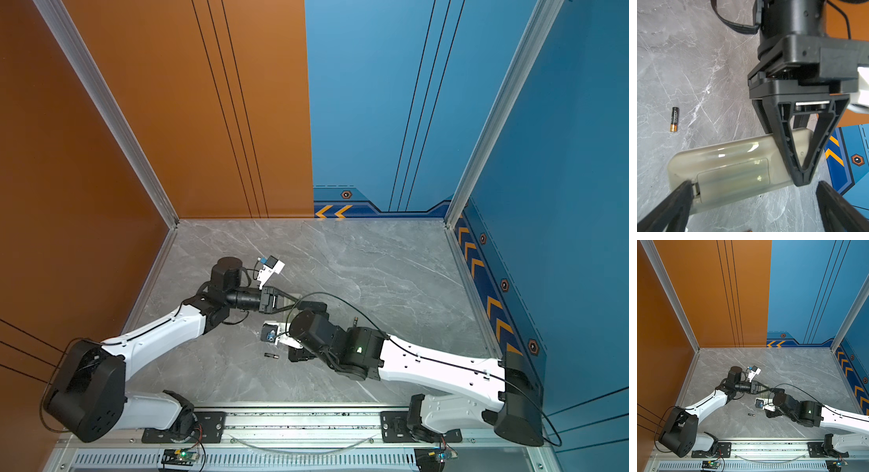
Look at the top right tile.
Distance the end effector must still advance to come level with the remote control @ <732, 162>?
0.015 m
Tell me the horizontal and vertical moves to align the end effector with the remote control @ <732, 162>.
left by 0.018 m and up by 0.009 m
